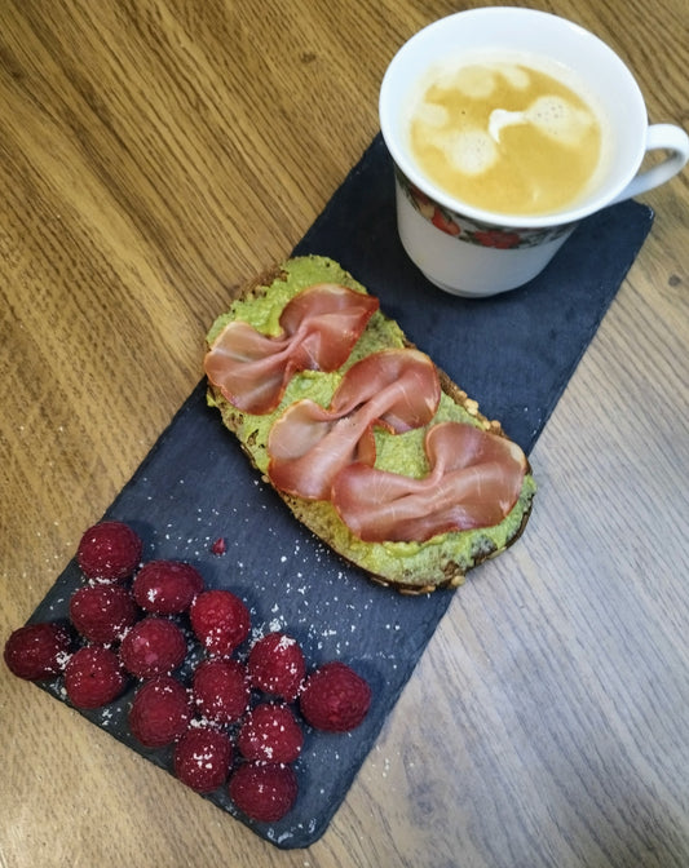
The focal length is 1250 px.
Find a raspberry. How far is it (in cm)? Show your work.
Location: (159, 712)
Opposite edges: (146, 747), (173, 678)
Size in pixels = sqrt((173 - 146)^2 + (747 - 678)^2) = 74 px
Physical size ≈ 2.3 cm
Depth = focal length * physical size / size in pixels = 1250 * 2.3 / 74 = 38.9 cm
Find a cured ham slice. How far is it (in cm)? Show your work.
Location: (440, 495)
Opposite edges: (339, 513), (525, 461)
Size in pixels = sqrt((525 - 339)^2 + (513 - 461)^2) = 193 px
Physical size ≈ 6.2 cm
Depth = focal length * physical size / size in pixels = 1250 * 6.2 / 193 = 40.2 cm
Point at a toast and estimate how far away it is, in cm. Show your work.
Location: (391, 447)
Opposite edges: (251, 284), (463, 579)
Size in pixels = sqrt((463 - 251)^2 + (579 - 284)^2) = 363 px
Physical size ≈ 12.0 cm
Depth = focal length * physical size / size in pixels = 1250 * 12.0 / 363 = 41.3 cm
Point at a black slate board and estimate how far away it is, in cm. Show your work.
Location: (299, 565)
Opposite edges: (159, 761), (625, 203)
Size in pixels = sqrt((625 - 159)^2 + (761 - 203)^2) = 727 px
Physical size ≈ 24.7 cm
Depth = focal length * physical size / size in pixels = 1250 * 24.7 / 727 = 42.5 cm
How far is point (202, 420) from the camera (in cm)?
42.9
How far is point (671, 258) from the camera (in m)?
0.445
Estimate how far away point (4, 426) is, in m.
0.432
